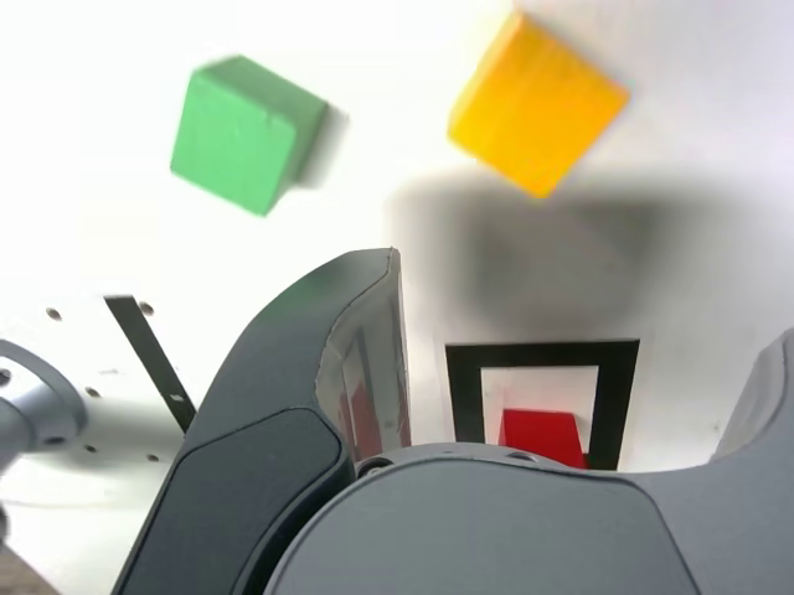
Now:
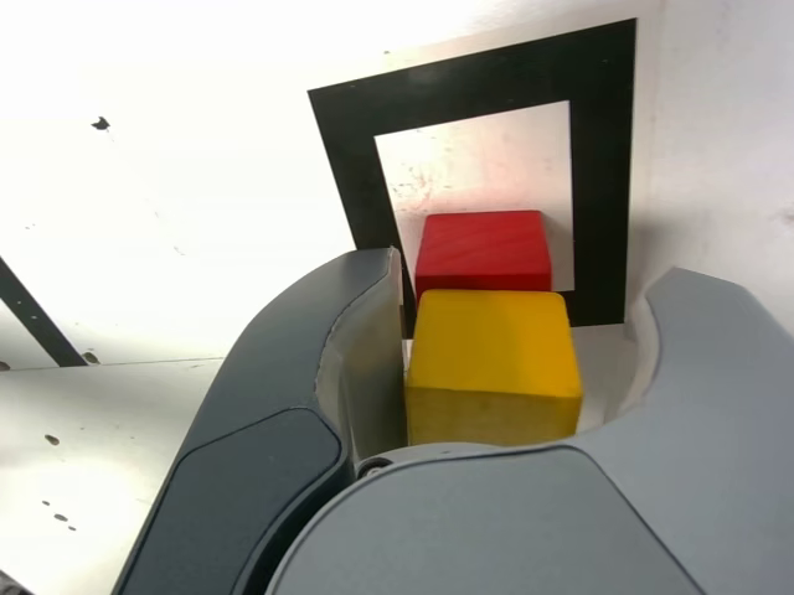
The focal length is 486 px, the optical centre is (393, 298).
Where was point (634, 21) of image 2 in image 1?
[639, 340]
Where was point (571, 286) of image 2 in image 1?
[586, 451]
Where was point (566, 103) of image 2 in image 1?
[597, 366]
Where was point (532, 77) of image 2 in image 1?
[580, 355]
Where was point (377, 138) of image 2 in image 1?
[482, 370]
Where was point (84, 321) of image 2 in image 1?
hidden
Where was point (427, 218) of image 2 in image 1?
[505, 412]
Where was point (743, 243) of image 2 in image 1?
[690, 440]
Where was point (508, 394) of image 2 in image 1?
hidden
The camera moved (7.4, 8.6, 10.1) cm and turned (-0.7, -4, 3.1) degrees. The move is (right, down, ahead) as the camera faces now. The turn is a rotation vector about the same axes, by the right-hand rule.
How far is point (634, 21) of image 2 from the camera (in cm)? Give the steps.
In image 1: (639, 340)
Lens distortion: small
With the camera's turn undone = (639, 340) rotated by (0.7, 4, -3.1) degrees = (685, 321)
Disparity in y = 321 - 21 = 300 px
Pixels from centre = 321 - 298 = 23 px
Depth = (focal length · move down - pixels from centre · move ahead) / disparity = (486 · 8.6 - 23 · 10.1) / 300 = (4179.6 - 232.3) / 300 = 3947.3 / 300 = 13.2 cm
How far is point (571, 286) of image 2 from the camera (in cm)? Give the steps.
In image 1: (586, 451)
Lens distortion: small
With the camera's turn undone = (586, 451) rotated by (0.7, 4, -3.1) degrees = (634, 437)
Disparity in y = 437 - 286 = 151 px
Pixels from centre = 437 - 298 = 139 px
Depth = (focal length · move down - pixels from centre · move ahead) / disparity = (486 · 8.6 - 139 · 10.1) / 151 = (4179.6 - 1403.9) / 151 = 2775.7 / 151 = 18.4 cm
